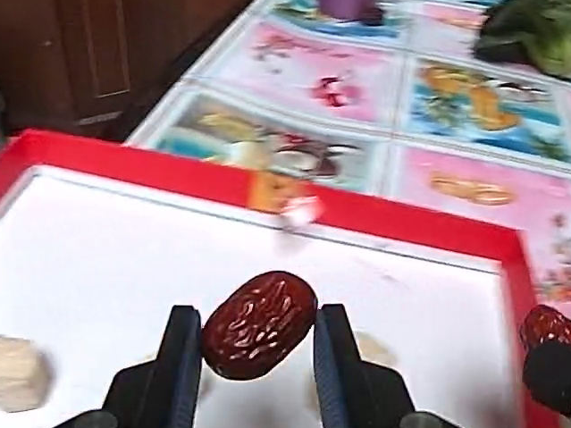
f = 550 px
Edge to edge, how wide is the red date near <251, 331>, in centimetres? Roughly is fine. Around 2 centimetres
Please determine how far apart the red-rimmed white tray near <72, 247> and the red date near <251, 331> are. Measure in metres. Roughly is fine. Around 0.16 metres
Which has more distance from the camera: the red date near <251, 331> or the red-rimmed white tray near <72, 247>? The red-rimmed white tray
